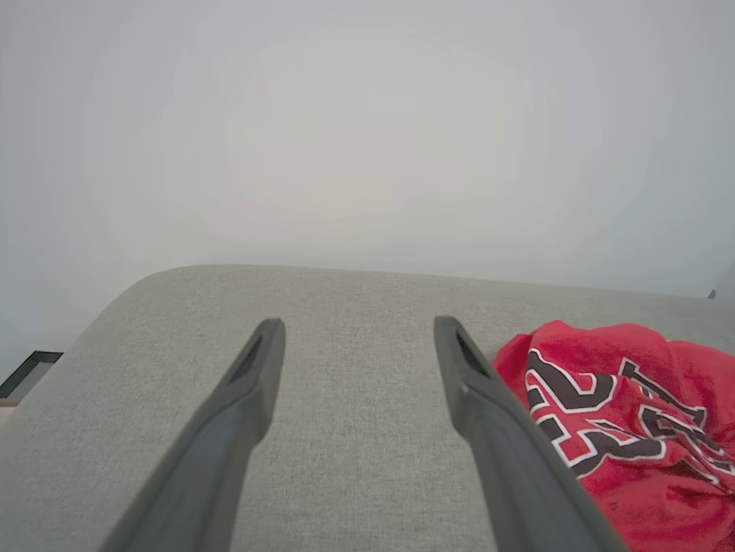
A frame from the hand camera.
Query: Relative to the camera, is point column 409, row 347 farther off than point column 181, row 218? Answer yes or no.
Result: No.
Query: Can you tell how far point column 478, row 63 is from the camera? Answer in a sentence.
Result: I'd say 48.9 cm.
Query: Depth check: which is nearer the camera, point column 611, row 343 or point column 4, row 77? Answer in a sentence.
Result: Point column 611, row 343 is nearer.
Query: Find the depth of point column 252, row 300. Answer in a sentence.
Result: The camera is 40.8 cm from point column 252, row 300.
Query: Please report the distance between the lens and point column 127, row 68. Tell me briefly.
Result: 47.1 cm or so.
